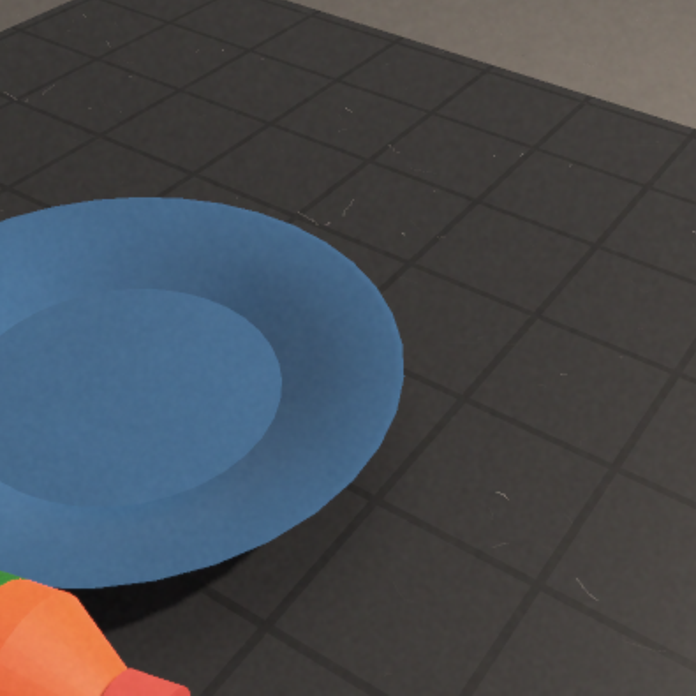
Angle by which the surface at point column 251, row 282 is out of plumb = 67 degrees
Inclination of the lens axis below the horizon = 41 degrees
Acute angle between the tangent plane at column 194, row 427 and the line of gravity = 90 degrees
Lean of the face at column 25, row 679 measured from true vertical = 57 degrees
